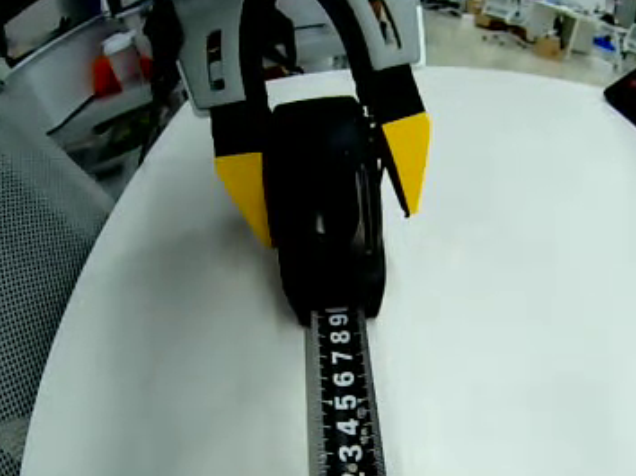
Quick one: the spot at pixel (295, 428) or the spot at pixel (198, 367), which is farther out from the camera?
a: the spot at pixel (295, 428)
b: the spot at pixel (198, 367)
b
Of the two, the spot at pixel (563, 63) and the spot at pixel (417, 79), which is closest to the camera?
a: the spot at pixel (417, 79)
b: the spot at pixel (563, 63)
a
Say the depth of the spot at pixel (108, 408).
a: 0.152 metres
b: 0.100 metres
a
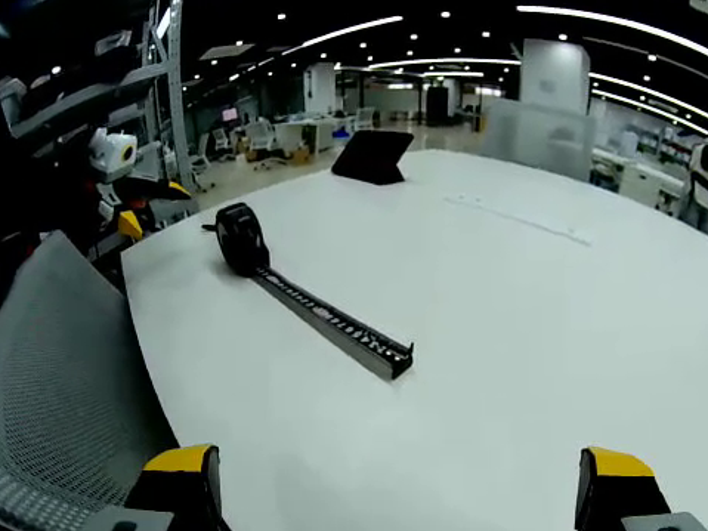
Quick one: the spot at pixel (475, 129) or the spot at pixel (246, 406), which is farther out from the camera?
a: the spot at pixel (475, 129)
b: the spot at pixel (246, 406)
a
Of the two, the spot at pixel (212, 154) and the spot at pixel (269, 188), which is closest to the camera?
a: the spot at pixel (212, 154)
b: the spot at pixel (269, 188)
b
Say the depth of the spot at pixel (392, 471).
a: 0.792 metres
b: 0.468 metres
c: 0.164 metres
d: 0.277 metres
c
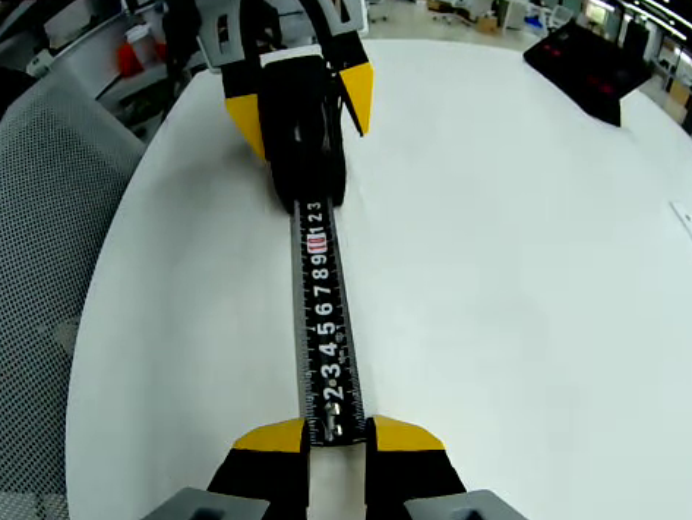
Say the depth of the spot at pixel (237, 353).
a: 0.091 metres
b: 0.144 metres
b
